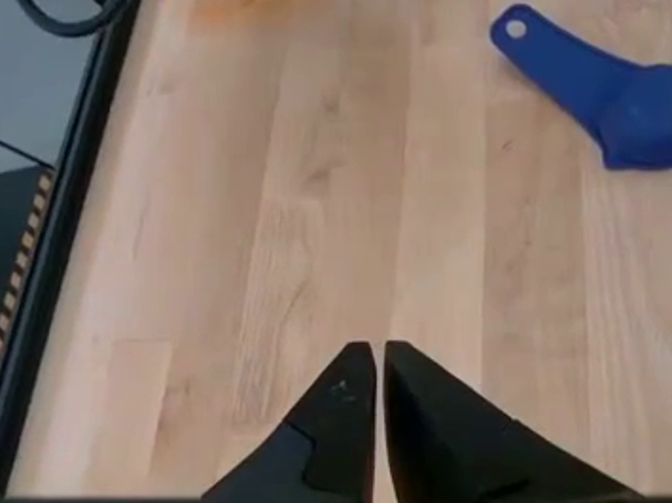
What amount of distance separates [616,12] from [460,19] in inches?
3.41

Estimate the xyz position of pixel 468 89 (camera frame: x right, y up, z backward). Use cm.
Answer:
(7.5, 9.2, -35.4)

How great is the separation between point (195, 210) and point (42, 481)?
19.5cm

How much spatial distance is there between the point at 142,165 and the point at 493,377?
0.294 metres

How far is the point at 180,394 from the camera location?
355 millimetres

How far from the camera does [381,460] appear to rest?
0.291m

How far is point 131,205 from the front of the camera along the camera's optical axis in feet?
1.426

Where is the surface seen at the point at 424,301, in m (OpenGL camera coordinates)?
(0.045, -0.026, -0.315)

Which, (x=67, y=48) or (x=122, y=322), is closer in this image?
(x=122, y=322)

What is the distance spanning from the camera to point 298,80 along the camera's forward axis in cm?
41.4

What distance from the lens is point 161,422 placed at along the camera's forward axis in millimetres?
353

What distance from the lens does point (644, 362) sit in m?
0.262

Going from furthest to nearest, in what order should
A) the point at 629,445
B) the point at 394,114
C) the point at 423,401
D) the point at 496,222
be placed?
the point at 394,114, the point at 496,222, the point at 629,445, the point at 423,401

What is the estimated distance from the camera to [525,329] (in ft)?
0.945

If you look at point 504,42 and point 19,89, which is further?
point 19,89

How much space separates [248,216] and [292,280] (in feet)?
0.192

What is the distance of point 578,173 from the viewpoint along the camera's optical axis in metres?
0.307

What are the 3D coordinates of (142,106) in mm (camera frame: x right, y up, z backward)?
(-148, 111, -471)

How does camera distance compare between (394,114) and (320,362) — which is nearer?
(320,362)

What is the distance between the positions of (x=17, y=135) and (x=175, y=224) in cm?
194.7

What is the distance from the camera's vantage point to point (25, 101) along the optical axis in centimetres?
211.2

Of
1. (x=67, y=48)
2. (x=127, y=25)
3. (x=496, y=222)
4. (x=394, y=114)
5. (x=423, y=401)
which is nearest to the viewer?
(x=423, y=401)

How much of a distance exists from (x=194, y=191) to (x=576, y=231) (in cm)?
24.4
